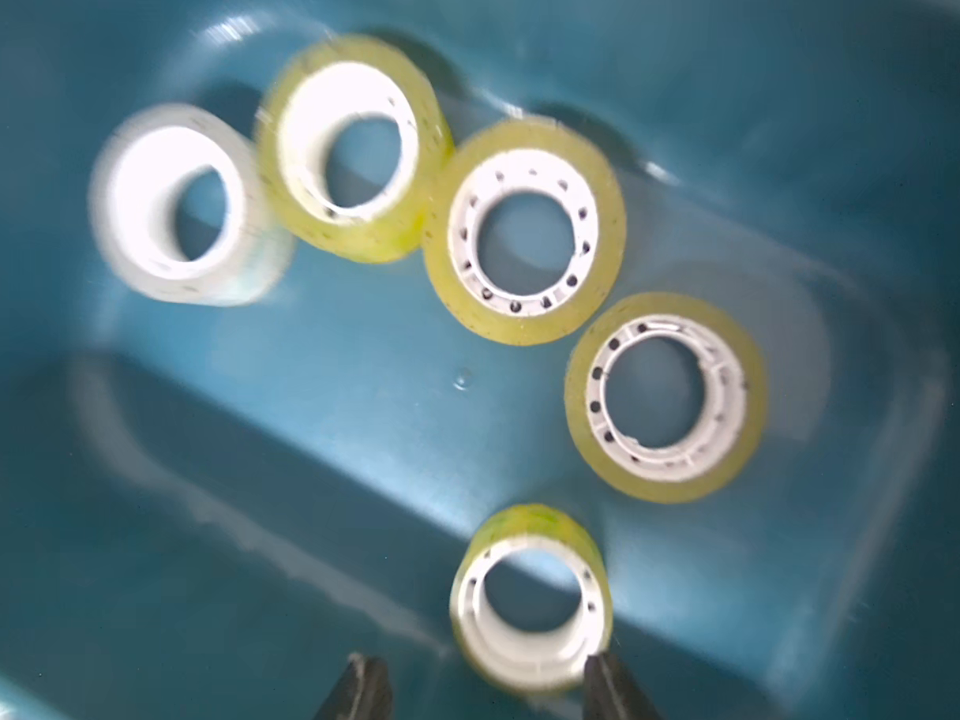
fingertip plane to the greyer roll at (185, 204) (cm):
9
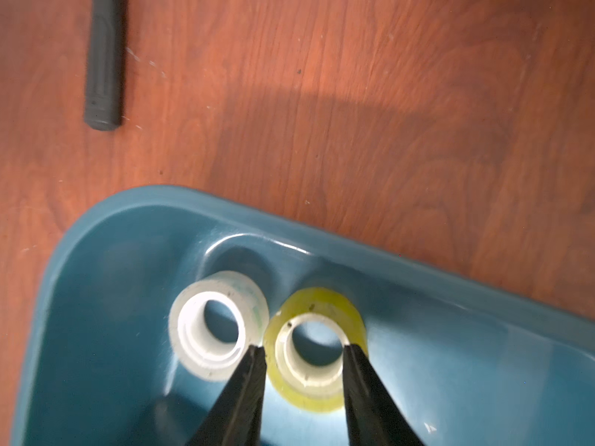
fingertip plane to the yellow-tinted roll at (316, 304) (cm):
2
